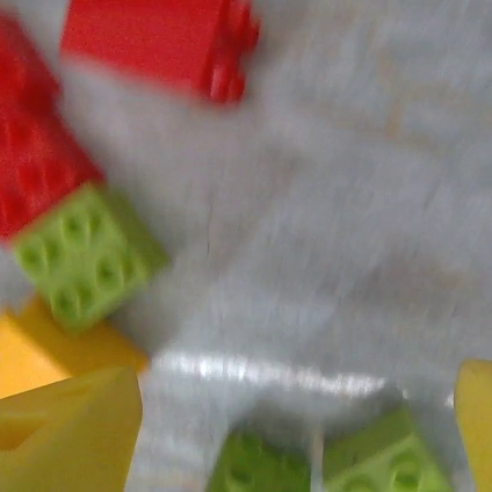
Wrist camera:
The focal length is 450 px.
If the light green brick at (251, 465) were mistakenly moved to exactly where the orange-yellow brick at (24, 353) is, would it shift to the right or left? left
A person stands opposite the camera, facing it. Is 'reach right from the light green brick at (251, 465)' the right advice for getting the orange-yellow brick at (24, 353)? yes
